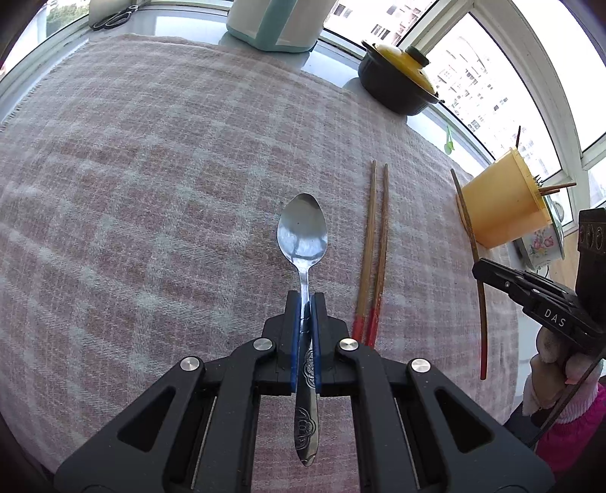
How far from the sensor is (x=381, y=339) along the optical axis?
0.171m

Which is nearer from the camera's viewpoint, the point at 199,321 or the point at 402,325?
the point at 199,321

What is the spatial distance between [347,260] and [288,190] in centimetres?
7.3

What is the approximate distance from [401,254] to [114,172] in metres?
0.263

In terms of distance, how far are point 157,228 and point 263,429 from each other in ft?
0.483

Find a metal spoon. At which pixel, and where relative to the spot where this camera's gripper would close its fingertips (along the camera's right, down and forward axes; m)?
(303,231), offset (0.000, -0.040, 0.018)

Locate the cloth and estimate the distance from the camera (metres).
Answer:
(341, 242), 0.189 metres

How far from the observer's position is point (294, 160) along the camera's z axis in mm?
202

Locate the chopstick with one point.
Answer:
(470, 235)

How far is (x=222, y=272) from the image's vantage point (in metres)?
0.141

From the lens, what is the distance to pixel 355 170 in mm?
232

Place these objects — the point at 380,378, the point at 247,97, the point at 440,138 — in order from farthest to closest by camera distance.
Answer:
the point at 440,138 → the point at 247,97 → the point at 380,378

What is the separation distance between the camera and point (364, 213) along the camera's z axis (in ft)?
0.700

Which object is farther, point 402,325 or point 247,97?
point 247,97

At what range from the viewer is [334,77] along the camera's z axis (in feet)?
1.039

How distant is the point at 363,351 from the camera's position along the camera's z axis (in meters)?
0.074

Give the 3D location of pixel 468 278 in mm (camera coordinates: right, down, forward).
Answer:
(225, 53, 260)

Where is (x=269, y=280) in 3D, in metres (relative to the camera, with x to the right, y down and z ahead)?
(-0.023, 0.027, 0.153)

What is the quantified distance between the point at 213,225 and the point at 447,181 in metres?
0.364

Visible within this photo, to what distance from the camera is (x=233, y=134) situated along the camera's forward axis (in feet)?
0.607
